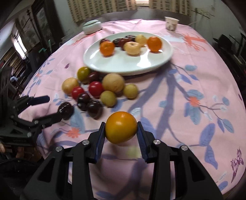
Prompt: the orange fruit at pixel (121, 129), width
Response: 3.8 centimeters

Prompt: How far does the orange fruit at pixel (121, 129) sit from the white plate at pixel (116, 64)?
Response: 17.9 centimeters

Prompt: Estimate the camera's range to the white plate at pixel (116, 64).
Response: 22.7 centimeters

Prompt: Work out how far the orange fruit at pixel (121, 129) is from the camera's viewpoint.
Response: 9.5 centimeters

